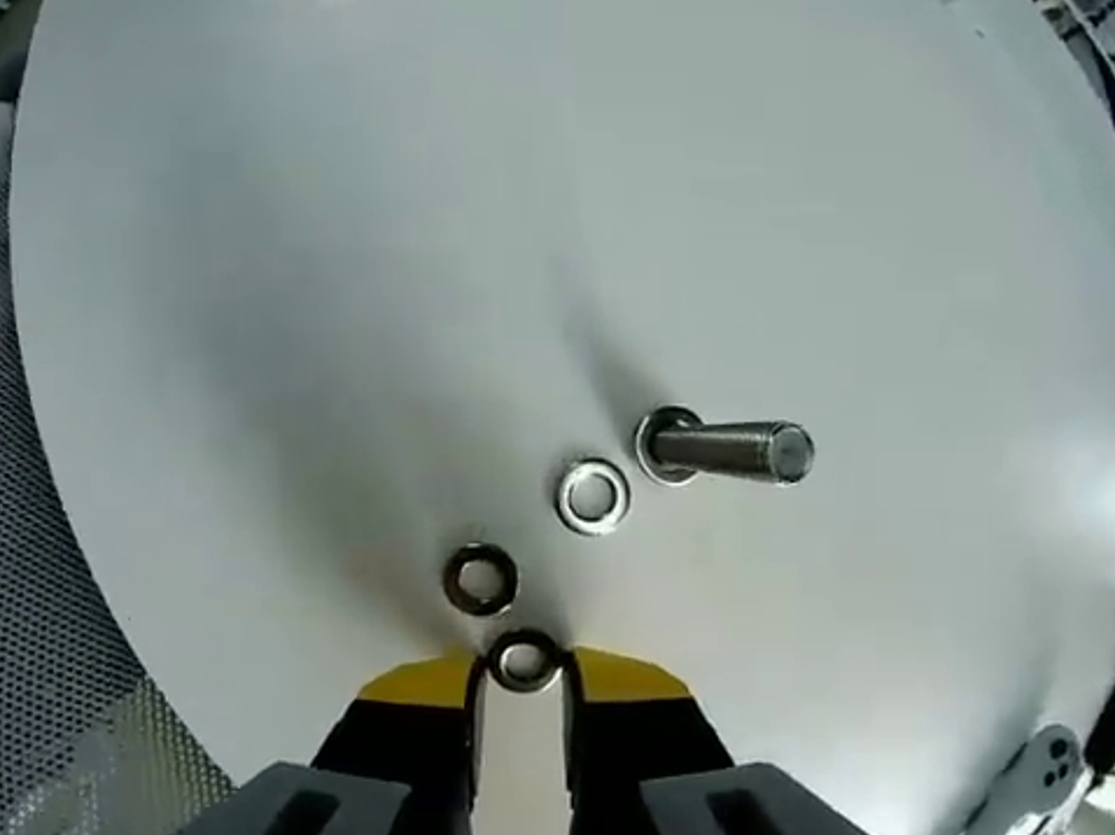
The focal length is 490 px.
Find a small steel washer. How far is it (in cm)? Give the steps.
Position in the image: (586, 469)
Opposite edges: (592, 458), (592, 535)
Span in pixels = 535 - 458 = 77 px
Actual span ≈ 2.0 cm
Distance from the camera = focal length * actual span / span in pixels = 490 * 2.0 / 77 = 12.7 cm
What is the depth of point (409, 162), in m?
0.123
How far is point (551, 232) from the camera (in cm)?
12.3
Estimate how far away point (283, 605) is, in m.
0.121
